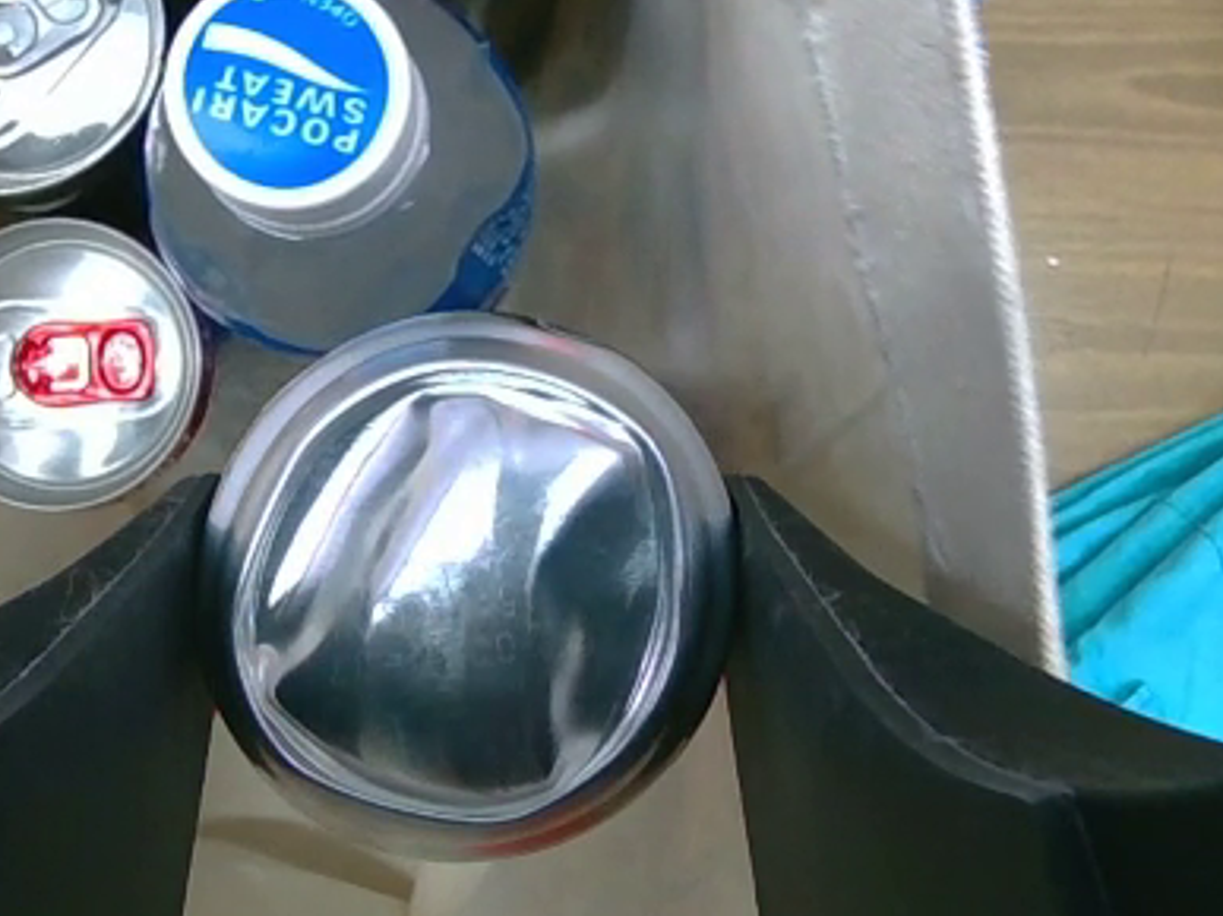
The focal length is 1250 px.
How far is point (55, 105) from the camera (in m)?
0.208
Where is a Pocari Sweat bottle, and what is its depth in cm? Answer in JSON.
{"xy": [342, 156], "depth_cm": 14.9}
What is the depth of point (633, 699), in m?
0.120
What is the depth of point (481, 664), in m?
0.119
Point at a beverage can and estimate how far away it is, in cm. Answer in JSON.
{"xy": [4, 7], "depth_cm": 20.8}
